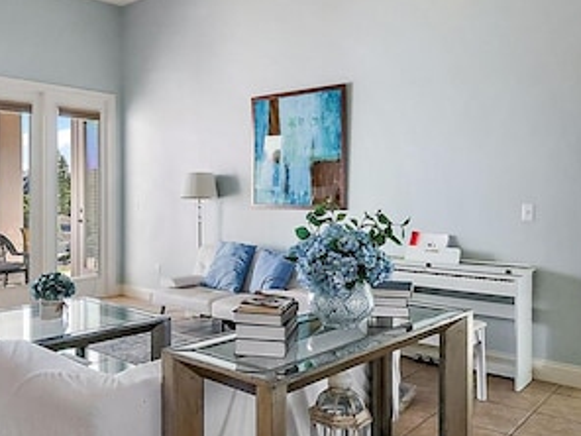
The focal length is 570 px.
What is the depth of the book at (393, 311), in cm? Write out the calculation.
Endpoints: (372, 311), (410, 313)
Physical size ≈ 14.2 cm
Size in the image = sqrt((410 - 372)^2 + (313 - 311)^2) = 38 px
Distance from the camera = focal length * physical size / size in the image = 570 * 14.2 / 38 = 213.0 cm
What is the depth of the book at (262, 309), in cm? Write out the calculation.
Endpoints: (233, 311), (297, 312)
Physical size ≈ 19.2 cm
Size in the image = sqrt((297 - 233)^2 + (312 - 311)^2) = 64 px
Distance from the camera = focal length * physical size / size in the image = 570 * 19.2 / 64 = 171.0 cm
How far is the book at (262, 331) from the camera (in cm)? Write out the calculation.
Endpoints: (235, 329), (296, 327)
Physical size ≈ 18.3 cm
Size in the image = sqrt((296 - 235)^2 + (329 - 327)^2) = 61 px
Distance from the camera = focal length * physical size / size in the image = 570 * 18.3 / 61 = 171.0 cm
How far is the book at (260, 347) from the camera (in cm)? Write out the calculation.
Endpoints: (234, 347), (287, 350)
Physical size ≈ 15.6 cm
Size in the image = sqrt((287 - 234)^2 + (350 - 347)^2) = 53 px
Distance from the camera = focal length * physical size / size in the image = 570 * 15.6 / 53 = 167.8 cm
